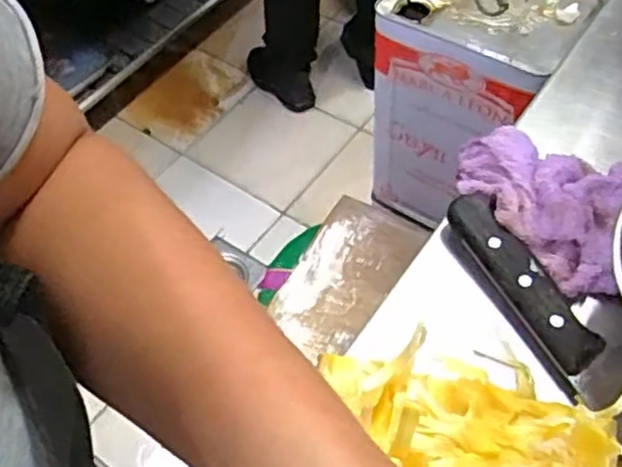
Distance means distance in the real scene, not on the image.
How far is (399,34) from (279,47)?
93.4cm

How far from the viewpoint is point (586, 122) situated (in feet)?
1.73

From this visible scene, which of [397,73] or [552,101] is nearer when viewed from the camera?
[552,101]

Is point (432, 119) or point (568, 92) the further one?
point (432, 119)

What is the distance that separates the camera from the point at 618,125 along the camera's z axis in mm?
526

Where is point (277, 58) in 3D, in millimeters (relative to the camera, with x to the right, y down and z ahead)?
(-82, -434, 1727)

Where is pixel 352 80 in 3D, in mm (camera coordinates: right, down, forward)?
(105, -386, 1761)

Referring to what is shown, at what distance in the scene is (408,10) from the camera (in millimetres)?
853

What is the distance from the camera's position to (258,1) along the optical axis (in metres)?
1.71

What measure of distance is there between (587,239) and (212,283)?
0.27 metres

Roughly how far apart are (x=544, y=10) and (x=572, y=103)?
1.089 feet

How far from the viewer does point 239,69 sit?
5.815ft

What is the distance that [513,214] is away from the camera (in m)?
0.45

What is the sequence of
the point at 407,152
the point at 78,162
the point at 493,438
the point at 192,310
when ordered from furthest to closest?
the point at 407,152
the point at 493,438
the point at 78,162
the point at 192,310

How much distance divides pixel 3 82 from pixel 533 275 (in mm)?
318

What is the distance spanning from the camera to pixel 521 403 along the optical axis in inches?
15.26

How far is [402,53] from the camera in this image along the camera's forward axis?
2.790 feet

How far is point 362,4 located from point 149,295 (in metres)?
1.43

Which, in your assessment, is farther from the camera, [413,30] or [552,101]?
[413,30]

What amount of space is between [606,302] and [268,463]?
291mm

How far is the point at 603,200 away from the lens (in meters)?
0.46

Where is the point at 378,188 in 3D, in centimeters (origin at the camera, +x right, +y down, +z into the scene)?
(10.6, -7.1, 109.5)

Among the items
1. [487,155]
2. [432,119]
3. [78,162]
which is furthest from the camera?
[432,119]
